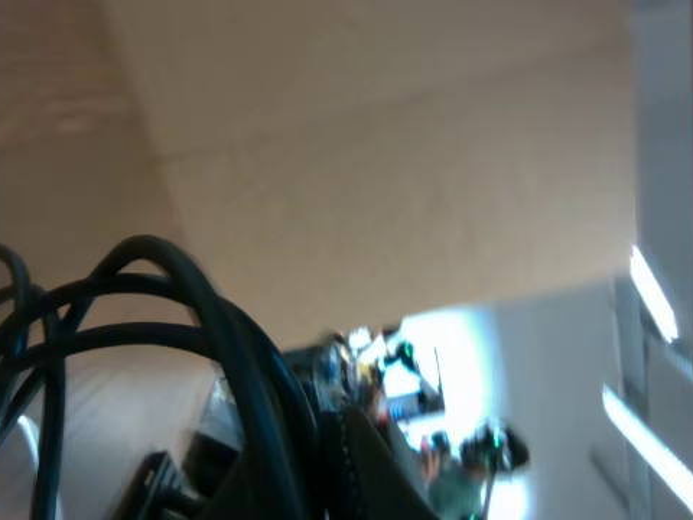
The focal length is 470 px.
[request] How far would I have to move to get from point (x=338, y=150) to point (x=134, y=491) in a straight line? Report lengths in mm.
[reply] 575 mm.
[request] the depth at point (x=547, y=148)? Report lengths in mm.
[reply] 804 mm.
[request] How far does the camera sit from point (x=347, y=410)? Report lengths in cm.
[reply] 8.7 cm.
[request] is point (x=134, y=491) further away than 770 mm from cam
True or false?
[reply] False.
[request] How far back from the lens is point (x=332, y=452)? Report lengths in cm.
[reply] 7.9 cm.
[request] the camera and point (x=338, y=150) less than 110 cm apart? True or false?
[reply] True.
